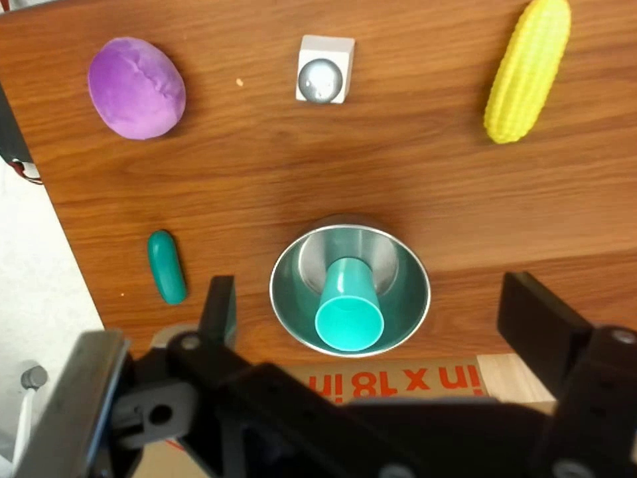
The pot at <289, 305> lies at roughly 39.9 cm from the camera.
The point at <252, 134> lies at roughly 37.2 cm from the camera.
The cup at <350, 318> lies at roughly 35.9 cm from the camera.
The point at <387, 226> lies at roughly 37.9 cm from the camera.
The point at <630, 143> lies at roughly 36.0 cm from the camera.
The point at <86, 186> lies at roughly 39.8 cm from the camera.
